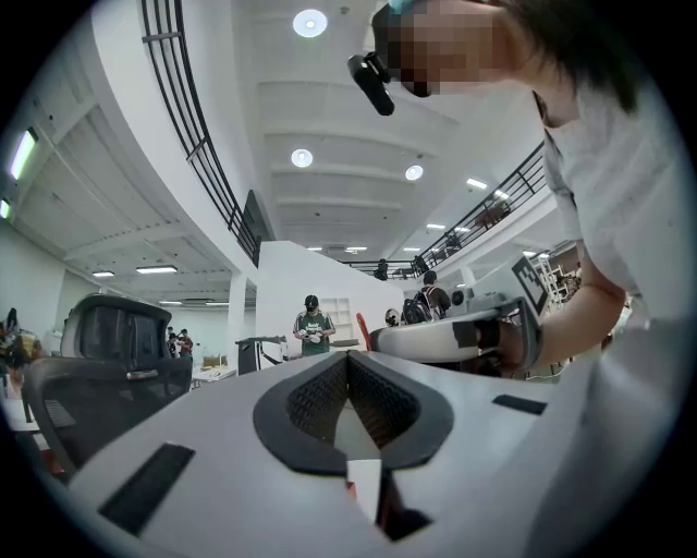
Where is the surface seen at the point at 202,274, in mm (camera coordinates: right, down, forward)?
(-3318, -32, 3054)

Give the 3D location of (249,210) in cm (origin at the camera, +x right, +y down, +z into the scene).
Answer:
(-248.4, -165.4, 370.1)

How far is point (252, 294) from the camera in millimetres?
3724

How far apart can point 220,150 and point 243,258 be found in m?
2.020

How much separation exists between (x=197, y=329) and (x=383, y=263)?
6237 mm

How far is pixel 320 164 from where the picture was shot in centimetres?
351.8

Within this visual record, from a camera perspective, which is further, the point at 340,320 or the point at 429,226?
the point at 429,226

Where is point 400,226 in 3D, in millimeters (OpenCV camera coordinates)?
(1894, -1772, 5621)

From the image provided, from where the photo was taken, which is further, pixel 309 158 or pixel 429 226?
pixel 429 226

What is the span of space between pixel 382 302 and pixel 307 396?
13.748ft

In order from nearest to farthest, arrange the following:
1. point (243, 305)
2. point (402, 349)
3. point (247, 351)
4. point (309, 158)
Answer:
point (402, 349)
point (247, 351)
point (243, 305)
point (309, 158)

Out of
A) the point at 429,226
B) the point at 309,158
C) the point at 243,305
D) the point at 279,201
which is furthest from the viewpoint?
the point at 429,226

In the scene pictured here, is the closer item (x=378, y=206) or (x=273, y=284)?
(x=273, y=284)

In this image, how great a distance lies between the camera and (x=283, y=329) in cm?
333.5

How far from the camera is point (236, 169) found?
264.4 cm

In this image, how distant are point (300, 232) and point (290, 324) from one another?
331.4 centimetres

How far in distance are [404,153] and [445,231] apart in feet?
11.134

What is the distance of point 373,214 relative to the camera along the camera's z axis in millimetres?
5037

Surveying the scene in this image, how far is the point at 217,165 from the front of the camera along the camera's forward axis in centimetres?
191.6

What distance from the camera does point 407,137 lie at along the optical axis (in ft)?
9.909

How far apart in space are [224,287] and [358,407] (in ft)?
16.417

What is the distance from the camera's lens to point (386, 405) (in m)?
0.070

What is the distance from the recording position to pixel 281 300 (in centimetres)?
352.6
